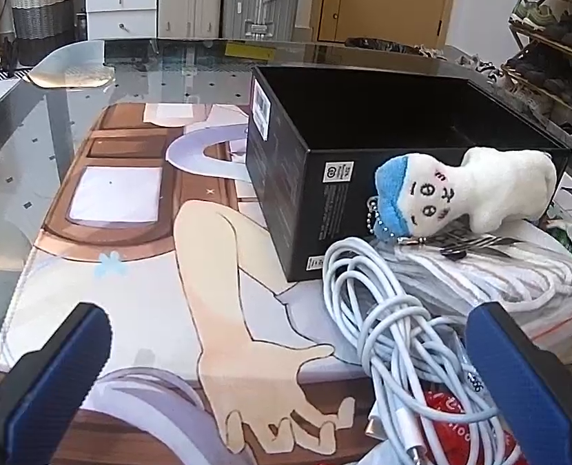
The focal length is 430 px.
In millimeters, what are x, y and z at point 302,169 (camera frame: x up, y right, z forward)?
(26, 7, 174)

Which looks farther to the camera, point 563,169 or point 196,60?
point 196,60

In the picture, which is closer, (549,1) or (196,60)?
(196,60)

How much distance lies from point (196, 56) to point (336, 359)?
1.542ft

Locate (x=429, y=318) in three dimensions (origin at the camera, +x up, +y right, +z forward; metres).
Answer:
(-0.031, 0.050, 0.141)

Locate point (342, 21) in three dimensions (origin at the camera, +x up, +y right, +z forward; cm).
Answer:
(126.5, 34.1, 231.7)

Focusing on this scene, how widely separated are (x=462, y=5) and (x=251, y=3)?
1.445 m

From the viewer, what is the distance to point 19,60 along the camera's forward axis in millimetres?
1697

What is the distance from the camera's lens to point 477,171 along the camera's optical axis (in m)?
0.169

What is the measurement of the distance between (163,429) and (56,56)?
54.2 centimetres

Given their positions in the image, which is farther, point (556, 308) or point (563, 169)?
point (563, 169)

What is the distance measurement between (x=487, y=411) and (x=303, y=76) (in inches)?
8.81

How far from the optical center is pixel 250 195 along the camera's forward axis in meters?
0.268

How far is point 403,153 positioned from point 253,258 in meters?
0.095

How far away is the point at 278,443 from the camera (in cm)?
14.5

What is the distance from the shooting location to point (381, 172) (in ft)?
0.568

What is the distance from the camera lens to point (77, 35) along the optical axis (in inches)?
69.98

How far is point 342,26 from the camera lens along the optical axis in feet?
7.670

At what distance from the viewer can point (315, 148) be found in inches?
11.80

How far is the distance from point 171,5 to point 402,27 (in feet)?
4.894

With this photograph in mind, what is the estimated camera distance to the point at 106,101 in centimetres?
37.2

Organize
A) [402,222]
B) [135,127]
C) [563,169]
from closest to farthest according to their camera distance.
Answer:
[402,222]
[563,169]
[135,127]

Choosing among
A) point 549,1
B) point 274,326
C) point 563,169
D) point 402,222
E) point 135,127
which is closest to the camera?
point 402,222
